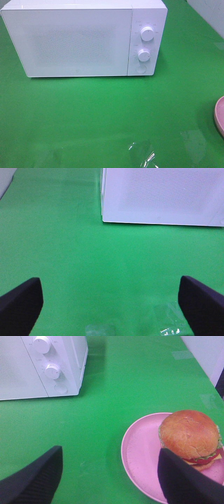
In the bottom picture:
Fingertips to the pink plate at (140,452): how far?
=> Straight-line range from the fingertips to the pink plate at (140,452): 278mm.
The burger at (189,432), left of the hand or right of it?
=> In this image, the burger at (189,432) sits on the gripper's right.
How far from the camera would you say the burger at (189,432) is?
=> The burger at (189,432) has a depth from the camera of 299mm.
